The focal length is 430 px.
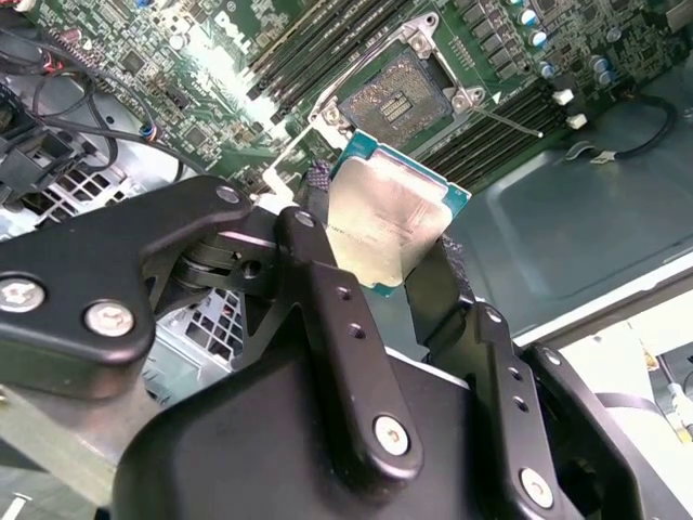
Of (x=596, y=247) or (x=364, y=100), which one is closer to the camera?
(x=596, y=247)

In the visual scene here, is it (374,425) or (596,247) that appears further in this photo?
(596,247)

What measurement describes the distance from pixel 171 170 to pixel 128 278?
11.51 inches

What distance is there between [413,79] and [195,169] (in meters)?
0.16

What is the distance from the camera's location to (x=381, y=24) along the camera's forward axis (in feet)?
0.84

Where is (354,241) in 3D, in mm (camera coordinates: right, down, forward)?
(3, -6, 150)

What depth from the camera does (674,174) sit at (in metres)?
0.22

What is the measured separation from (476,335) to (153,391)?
311mm

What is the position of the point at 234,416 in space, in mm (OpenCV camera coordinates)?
(-16, 22, 60)

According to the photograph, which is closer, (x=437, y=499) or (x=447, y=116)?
(x=437, y=499)

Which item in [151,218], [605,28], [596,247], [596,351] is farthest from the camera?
[596,351]

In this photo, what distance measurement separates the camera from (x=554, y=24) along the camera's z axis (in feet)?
0.84

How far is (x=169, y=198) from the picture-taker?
92mm

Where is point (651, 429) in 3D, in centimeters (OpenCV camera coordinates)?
(23.5, 13.2, 32.6)

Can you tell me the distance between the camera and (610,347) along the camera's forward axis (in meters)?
0.37

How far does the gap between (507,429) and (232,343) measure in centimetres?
29.9

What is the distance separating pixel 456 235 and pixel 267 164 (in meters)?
0.15

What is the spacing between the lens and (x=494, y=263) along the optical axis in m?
0.26

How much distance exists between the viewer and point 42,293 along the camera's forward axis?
5.9cm

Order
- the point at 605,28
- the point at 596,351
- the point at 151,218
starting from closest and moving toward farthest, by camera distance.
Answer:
1. the point at 151,218
2. the point at 605,28
3. the point at 596,351

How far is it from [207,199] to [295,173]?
8.88 inches

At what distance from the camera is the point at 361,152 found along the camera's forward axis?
136 millimetres

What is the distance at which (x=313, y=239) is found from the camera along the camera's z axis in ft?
0.34
